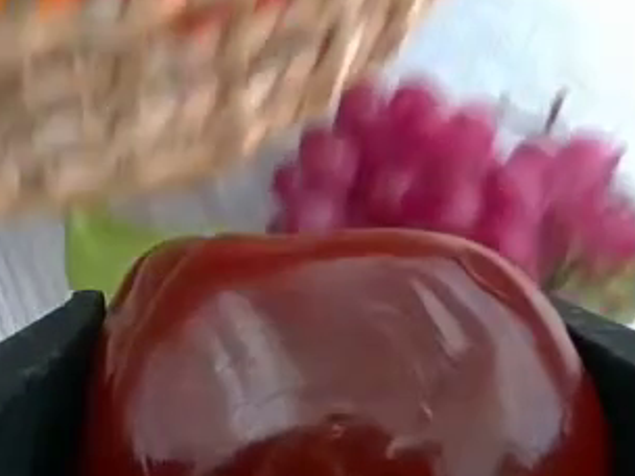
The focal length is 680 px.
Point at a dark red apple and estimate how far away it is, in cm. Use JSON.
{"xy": [339, 397], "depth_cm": 6.8}
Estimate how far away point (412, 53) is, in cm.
28.1
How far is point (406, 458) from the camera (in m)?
0.07
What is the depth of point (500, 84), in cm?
27.4
